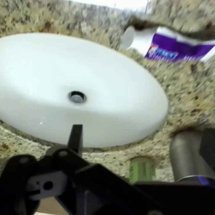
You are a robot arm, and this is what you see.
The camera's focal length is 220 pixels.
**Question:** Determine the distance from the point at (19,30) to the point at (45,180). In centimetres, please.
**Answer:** Approximately 29.0 cm.

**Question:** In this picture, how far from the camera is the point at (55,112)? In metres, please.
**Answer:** Approximately 0.502 m.

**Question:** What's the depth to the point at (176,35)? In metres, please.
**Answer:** Approximately 0.291 m.

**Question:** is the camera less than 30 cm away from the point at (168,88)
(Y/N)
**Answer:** N.

